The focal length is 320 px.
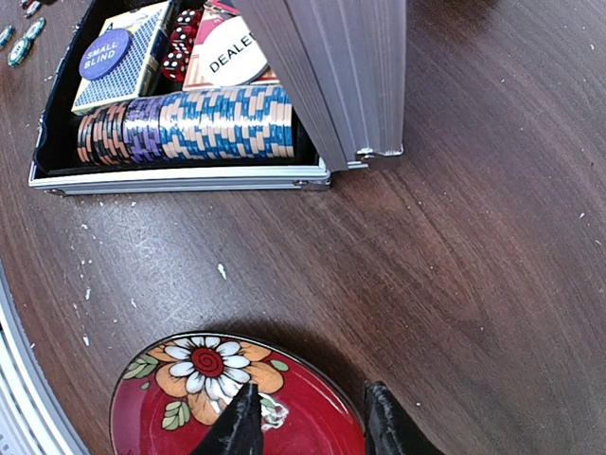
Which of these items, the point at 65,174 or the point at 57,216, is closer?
the point at 65,174

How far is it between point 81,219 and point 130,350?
3.85 inches

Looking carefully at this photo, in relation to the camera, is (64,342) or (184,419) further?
(64,342)

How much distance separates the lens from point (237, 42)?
0.158 m

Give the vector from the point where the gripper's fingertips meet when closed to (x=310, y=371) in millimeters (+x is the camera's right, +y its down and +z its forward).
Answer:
(-1, 16, 53)

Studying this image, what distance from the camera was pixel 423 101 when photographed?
181mm

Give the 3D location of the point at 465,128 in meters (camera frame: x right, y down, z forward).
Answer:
(0.097, -0.060, 0.176)

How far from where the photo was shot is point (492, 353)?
154 mm

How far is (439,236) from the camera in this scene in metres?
0.168

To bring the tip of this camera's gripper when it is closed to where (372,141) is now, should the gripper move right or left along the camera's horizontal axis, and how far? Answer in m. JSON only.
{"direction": "right", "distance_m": 0.022}

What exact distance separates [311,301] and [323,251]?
28mm

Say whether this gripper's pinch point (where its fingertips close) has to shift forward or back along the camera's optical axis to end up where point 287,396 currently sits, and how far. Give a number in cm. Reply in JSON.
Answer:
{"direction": "forward", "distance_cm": 6.0}

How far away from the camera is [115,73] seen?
176mm

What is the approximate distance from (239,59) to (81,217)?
153 mm

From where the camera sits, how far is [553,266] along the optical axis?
0.157m

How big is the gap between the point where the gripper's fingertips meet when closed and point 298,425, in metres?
0.080

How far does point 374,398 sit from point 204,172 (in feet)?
0.407

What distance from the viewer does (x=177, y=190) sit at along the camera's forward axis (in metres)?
0.179

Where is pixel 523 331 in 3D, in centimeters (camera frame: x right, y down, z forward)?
(12.8, 6.3, 15.3)

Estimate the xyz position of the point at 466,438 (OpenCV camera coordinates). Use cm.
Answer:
(9.5, 12.7, 14.6)

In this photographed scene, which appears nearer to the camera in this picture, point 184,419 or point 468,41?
point 184,419

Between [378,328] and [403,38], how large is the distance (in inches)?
5.57

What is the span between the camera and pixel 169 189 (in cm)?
17.6

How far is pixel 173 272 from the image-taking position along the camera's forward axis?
0.177 metres

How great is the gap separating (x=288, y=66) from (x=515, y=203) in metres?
0.164
